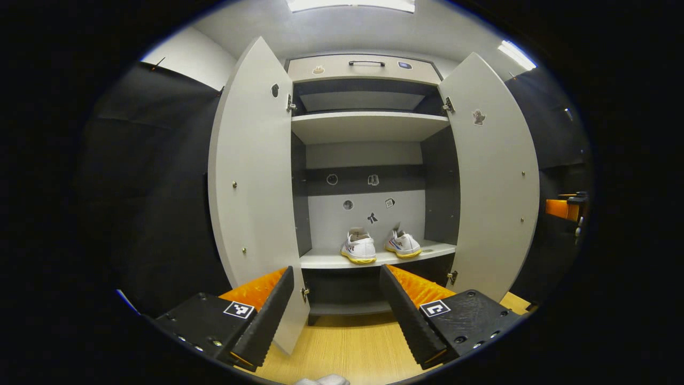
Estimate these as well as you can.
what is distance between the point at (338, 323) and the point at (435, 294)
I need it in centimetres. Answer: 52.3 cm
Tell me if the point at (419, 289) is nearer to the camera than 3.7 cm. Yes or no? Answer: no
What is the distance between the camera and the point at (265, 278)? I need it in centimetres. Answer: 11.7 cm
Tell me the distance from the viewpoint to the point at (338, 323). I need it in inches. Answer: 16.1 in
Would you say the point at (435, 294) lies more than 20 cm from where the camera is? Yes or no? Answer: no
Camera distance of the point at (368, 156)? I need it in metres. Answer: 0.605 m
